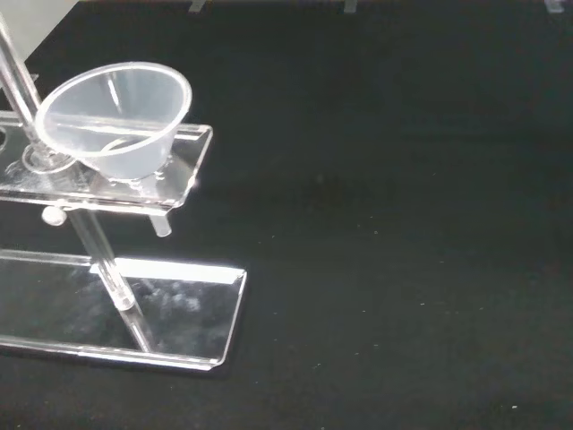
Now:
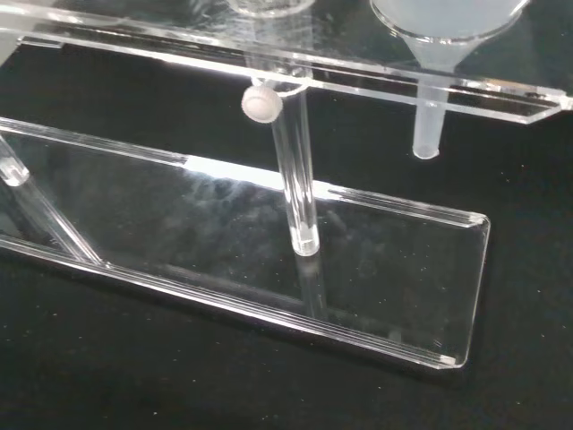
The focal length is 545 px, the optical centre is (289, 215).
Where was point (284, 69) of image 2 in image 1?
[53, 200]
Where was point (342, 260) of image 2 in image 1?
[150, 309]
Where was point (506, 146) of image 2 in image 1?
[262, 223]
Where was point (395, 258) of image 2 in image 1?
[185, 303]
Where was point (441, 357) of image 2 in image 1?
[210, 360]
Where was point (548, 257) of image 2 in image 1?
[281, 290]
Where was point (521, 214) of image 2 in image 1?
[267, 265]
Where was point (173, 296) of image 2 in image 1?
[30, 350]
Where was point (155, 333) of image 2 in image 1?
[17, 376]
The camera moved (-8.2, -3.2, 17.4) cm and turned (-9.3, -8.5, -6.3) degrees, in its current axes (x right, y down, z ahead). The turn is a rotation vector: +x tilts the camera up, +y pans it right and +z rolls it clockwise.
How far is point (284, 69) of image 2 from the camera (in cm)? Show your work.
In image 1: (53, 200)
Lens distortion: small
Without the rotation = (53, 200) rotated by (9.3, 8.5, 6.3) degrees = (148, 92)
Shift in x = 148 − 284 = -136 px
Pixels from centre = 148 − 289 = -141 px
Depth = (focal length × move right − pixels from centre × move ahead) ÷ shift = (545 × (-8.2) − (-141) × 17.4) ÷ (-136) = (-4469 − (-2453.4)) ÷ (-136) = -2015.6 ÷ (-136) = 14.8 cm
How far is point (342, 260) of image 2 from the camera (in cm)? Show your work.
In image 1: (150, 309)
Lens distortion: small
Without the rotation = (150, 309) rotated by (9.3, 8.5, 6.3) degrees = (230, 208)
Shift in x = 230 − 342 = -112 px
Pixels from centre = 230 − 289 = -59 px
Depth = (focal length × move right − pixels from centre × move ahead) ÷ shift = (545 × (-8.2) − (-59) × 17.4) ÷ (-112) = (-4469 − (-1026.6)) ÷ (-112) = -3442.4 ÷ (-112) = 30.7 cm
